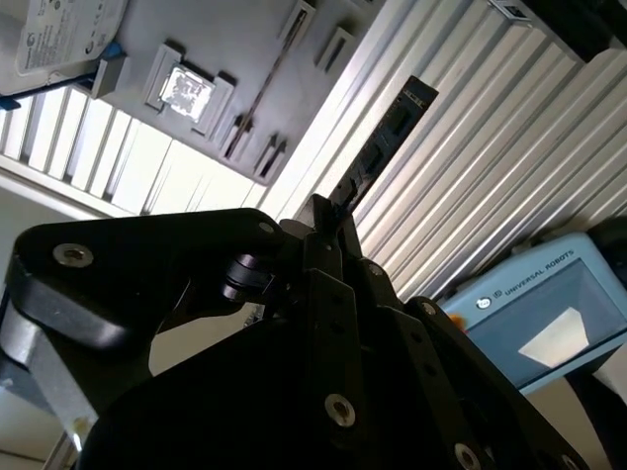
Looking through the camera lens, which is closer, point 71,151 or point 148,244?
point 148,244

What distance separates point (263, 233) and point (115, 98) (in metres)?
0.304

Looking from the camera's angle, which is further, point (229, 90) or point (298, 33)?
point (229, 90)

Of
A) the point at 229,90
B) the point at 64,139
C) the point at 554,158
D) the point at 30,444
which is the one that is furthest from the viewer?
the point at 30,444

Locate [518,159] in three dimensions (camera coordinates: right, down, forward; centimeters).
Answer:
(20.5, -7.5, 38.9)

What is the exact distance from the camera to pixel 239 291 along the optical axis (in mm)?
104

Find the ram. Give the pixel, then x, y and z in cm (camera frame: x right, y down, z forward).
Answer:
(391, 134), at (2.6, -3.3, 12.9)

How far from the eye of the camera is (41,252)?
69mm

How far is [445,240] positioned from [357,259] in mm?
337

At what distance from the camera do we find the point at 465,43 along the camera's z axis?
0.331m

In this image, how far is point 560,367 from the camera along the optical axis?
0.507 meters

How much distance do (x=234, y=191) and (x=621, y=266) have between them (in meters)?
0.422

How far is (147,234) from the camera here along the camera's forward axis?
0.282 feet

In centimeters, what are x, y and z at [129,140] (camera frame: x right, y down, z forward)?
(-17.4, -8.9, 36.5)

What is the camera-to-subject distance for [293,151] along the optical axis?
0.372 meters

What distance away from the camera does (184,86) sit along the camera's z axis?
325 millimetres

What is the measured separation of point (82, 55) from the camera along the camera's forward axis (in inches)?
10.76

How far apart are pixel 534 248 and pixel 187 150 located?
1.199 ft
